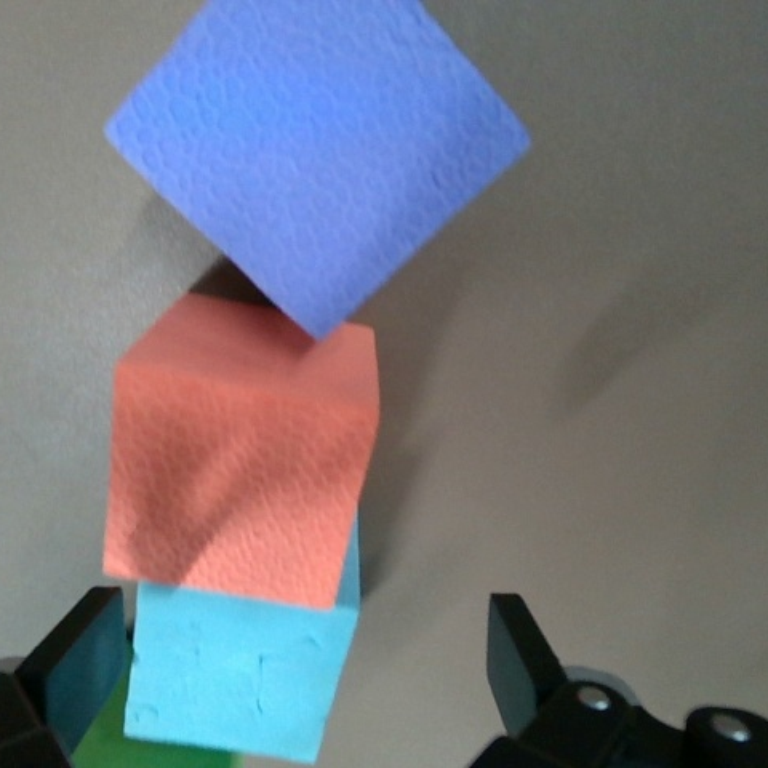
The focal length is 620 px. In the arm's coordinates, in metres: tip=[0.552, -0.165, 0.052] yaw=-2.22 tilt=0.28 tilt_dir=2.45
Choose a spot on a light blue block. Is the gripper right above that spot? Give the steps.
Light blue block: pixel (244, 680)
Going straight down, the gripper lands at: (307, 621)
Offset right in the image ≈ -0.019 m
Offset up in the image ≈ -0.021 m
Image right, in the arm's axes = (cos(yaw), sin(yaw)) = (cos(-2.22), sin(-2.22)) = (-0.605, -0.797)
Image up, in the arm's axes = (-sin(yaw), cos(yaw)) = (0.797, -0.605)
Move = offset right * image right + offset up * image up = -0.019 * (-0.605, -0.797) + (-0.021) * (0.797, -0.605) = (-0.005, 0.028) m
Target = tip + move = (0.552, -0.165) + (-0.005, 0.028) = (0.547, -0.137) m
Length of the move = sqrt((-0.005)^2 + 0.028^2) = 0.028 m
Lined up (within 0.02 m)? 0.028 >= 0.02, so no
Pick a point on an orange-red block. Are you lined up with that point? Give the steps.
Orange-red block: pixel (244, 464)
Going straight down, the gripper lands at: (307, 621)
Offset right in the image ≈ -0.012 m
Offset up in the image ≈ 0.051 m
Image right, in the arm's axes = (cos(yaw), sin(yaw)) = (cos(-2.22), sin(-2.22)) = (-0.605, -0.797)
Image up, in the arm's axes = (-sin(yaw), cos(yaw)) = (0.797, -0.605)
Move = offset right * image right + offset up * image up = -0.012 * (-0.605, -0.797) + 0.051 * (0.797, -0.605) = (0.048, -0.021) m
Target = tip + move = (0.552, -0.165) + (0.048, -0.021) = (0.600, -0.186) m
Length of the move = sqrt(0.048^2 + (-0.021)^2) = 0.052 m
Lined up (within 0.02 m)? 0.052 >= 0.02, so no
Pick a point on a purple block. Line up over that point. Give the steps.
Purple block: pixel (316, 146)
Going straight down, the gripper lands at: (307, 621)
Offset right in the image ≈ 0.007 m
Offset up in the image ≈ 0.118 m
Image right, in the arm's axes = (cos(yaw), sin(yaw)) = (cos(-2.22), sin(-2.22)) = (-0.605, -0.797)
Image up, in the arm's axes = (-sin(yaw), cos(yaw)) = (0.797, -0.605)
Move = offset right * image right + offset up * image up = 0.007 * (-0.605, -0.797) + 0.118 * (0.797, -0.605) = (0.090, -0.077) m
Target = tip + move = (0.552, -0.165) + (0.090, -0.077) = (0.642, -0.242) m
Length of the move = sqrt(0.090^2 + (-0.077)^2) = 0.118 m
Lined up to begin with (within 0.02 m)? 0.118 >= 0.02, so no
